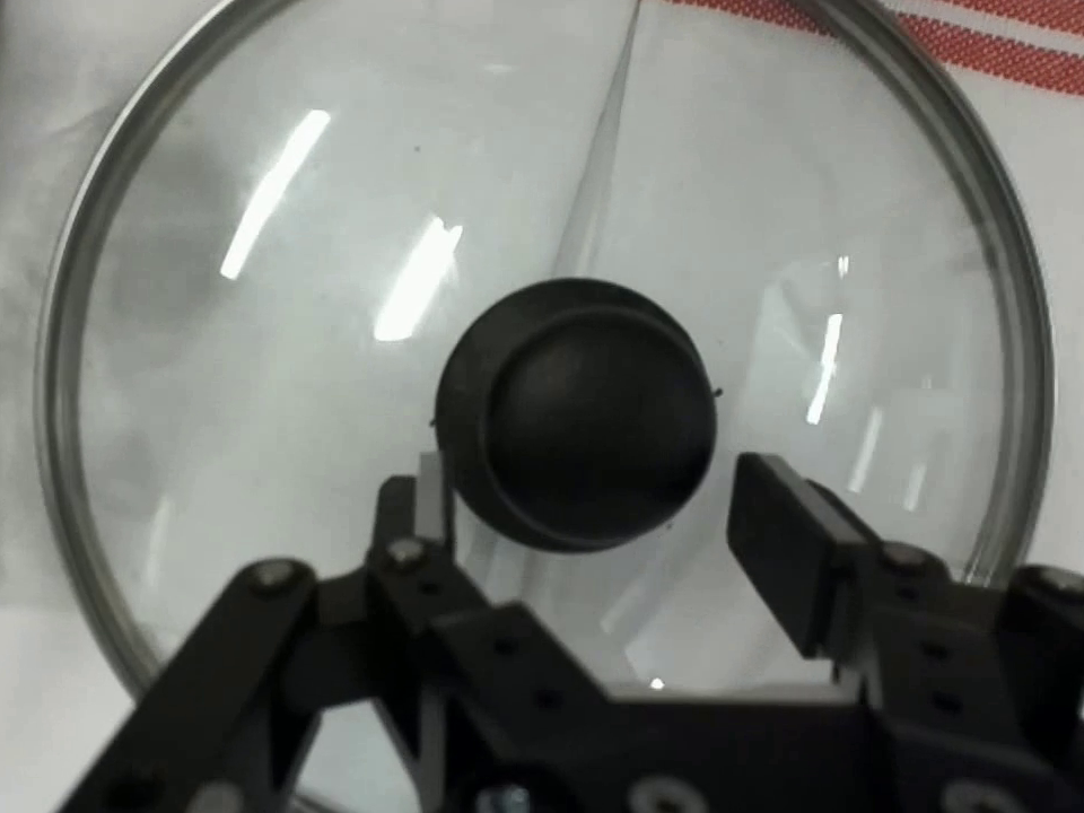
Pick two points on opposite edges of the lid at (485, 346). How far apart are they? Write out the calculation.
True size: about 24.5 cm
Opposite edges: (43, 346), (1048, 346)
Size in the image = 1048 - 43 = 1005 px
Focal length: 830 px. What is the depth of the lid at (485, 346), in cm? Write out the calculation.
Distance from the camera = focal length * true size / size in the image = 830 * 24.5 / 1005 = 20.2 cm
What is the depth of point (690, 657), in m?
0.215
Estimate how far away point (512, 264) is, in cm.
20.7
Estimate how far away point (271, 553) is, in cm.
20.9
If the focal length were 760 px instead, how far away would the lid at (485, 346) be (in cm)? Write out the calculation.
Distance from the camera = focal length * true size / size in the image = 760 * 24.5 / 1005 = 18.5 cm
